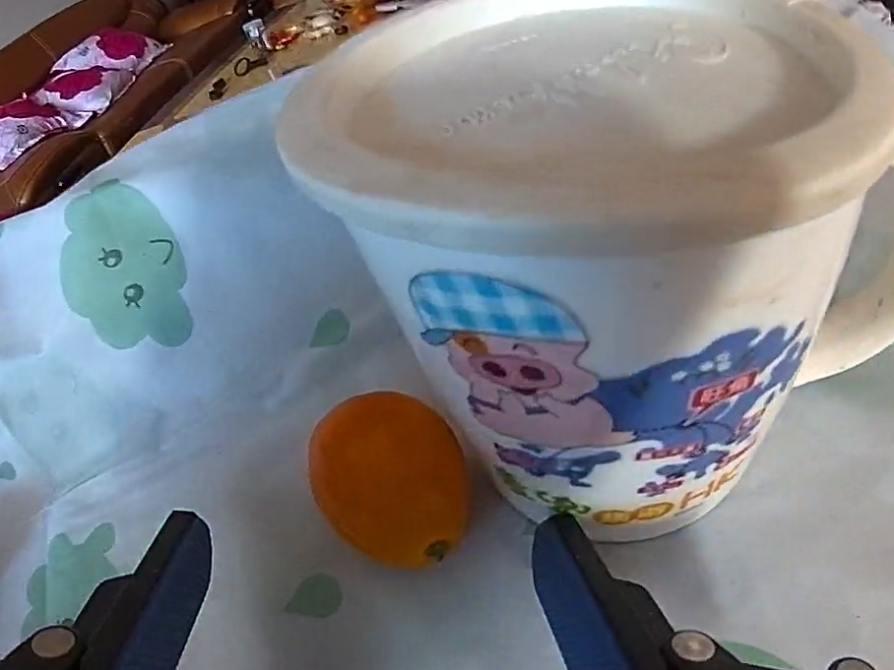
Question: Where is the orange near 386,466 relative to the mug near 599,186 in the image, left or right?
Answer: left

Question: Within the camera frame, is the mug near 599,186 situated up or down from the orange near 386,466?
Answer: up

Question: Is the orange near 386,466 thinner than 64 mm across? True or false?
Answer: true

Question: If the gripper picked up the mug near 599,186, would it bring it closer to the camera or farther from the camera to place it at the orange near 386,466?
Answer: farther

